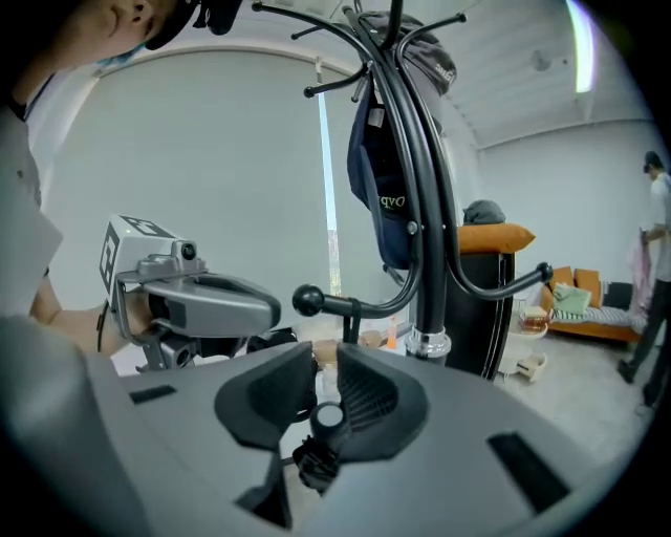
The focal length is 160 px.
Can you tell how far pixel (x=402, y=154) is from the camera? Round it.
13 cm
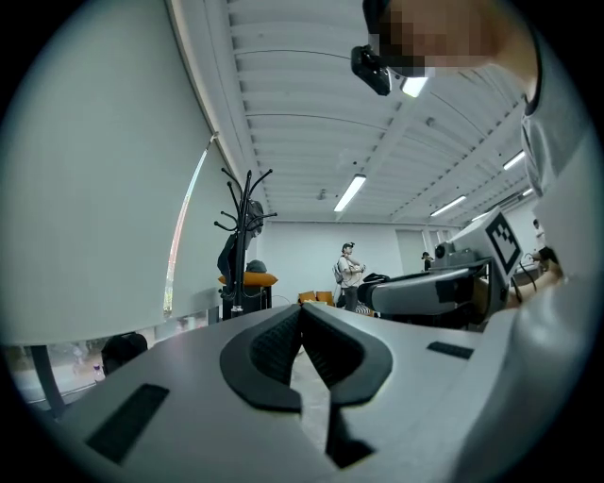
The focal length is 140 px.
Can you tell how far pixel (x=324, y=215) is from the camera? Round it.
394 cm
